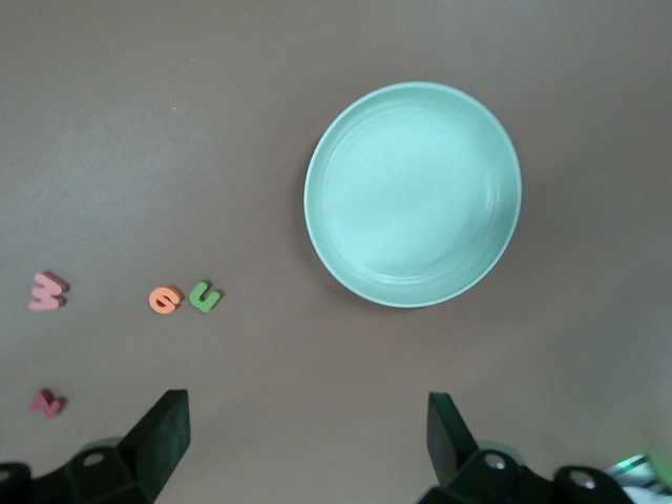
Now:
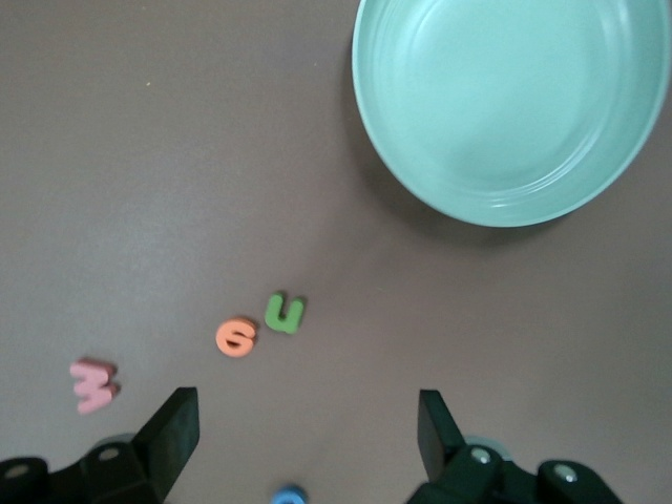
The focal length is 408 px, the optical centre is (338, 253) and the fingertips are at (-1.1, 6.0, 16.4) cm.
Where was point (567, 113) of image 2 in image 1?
[443, 243]
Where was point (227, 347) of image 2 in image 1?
[155, 304]
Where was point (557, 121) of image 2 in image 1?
[435, 245]
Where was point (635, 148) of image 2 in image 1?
[479, 277]
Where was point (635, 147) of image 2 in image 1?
[479, 277]
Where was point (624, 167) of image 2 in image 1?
[469, 287]
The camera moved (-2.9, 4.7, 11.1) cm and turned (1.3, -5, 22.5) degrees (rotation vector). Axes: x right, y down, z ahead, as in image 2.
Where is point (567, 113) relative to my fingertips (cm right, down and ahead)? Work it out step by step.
Match in image 1: (443, 243)
Lens distortion: small
With the camera's turn undone = (443, 243) rotated by (-1.3, 5, -22.5) degrees = (470, 204)
Shift in x = 470 - 567 = -97 px
Pixels from centre = 470 - 338 = 132 px
Depth = (focal length × move right - pixels from centre × move ahead) / shift = (408 × (-2.9) - 132 × 11.1) / (-97) = (-1183.2 - 1465.2) / (-97) = -2648.4 / (-97) = 27.3 cm
Right of the camera ≈ 15.5 cm
Down from the camera ≈ -9.5 cm
From the fingertips = (right, down, depth) - fingertips = (15.5, -9.5, 27.3) - (-1.1, 6.0, 16.4) = (16.6, -15.5, 10.9) cm
If I closed now, would that point be between the fingertips? no
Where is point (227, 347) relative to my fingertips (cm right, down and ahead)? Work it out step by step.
Match in image 1: (155, 304)
Lens distortion: small
With the camera's turn undone = (155, 304) rotated by (-1.3, 5, -22.5) degrees = (228, 369)
Shift in y = 369 - 347 = 22 px
Pixels from centre = 369 - 253 = 116 px
Depth = (focal length × move down - pixels from centre × move ahead) / shift = (408 × 4.7 - 116 × 11.1) / 22 = (1917.6 - 1287.6) / 22 = 630 / 22 = 28.6 cm
Right of the camera = (x - centre x) × depth / focal length = (227 - 338) × 28.6 / 408 = -7.8 cm
Down from the camera = (y - centre y) × depth / focal length = (347 - 253) × 28.6 / 408 = 6.6 cm
From the fingertips = (right, down, depth) - fingertips = (-7.8, 6.6, 28.6) - (-1.1, 6.0, 16.4) = (-6.7, 0.6, 12.2) cm
If I closed now, would that point be between the fingertips? no
